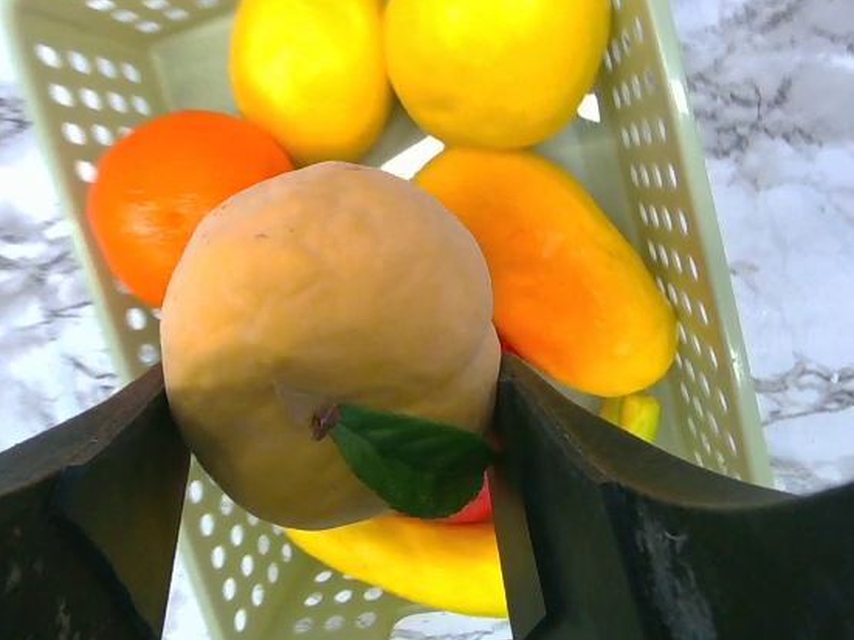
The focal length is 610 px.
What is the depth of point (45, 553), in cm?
6.9
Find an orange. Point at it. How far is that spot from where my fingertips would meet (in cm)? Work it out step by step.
Where the fingertips would meet: pixel (351, 366), depth: about 14.9 cm
Orange: pixel (189, 158), depth: about 19.7 cm
Forward = object depth - fingertip depth = 19.7 - 14.9 = 4.8 cm
Right of the fingertips: about -5.4 cm
Down from the fingertips: about -6.1 cm
Total distance = sqrt(forward^2 + right^2 + down^2) = sqrt(4.8^2 + (-5.4)^2 + (-6.1)^2) = 9.5 cm
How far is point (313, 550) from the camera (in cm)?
24.4
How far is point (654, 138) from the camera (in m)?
0.19
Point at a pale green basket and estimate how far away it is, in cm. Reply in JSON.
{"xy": [117, 14], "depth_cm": 24.6}
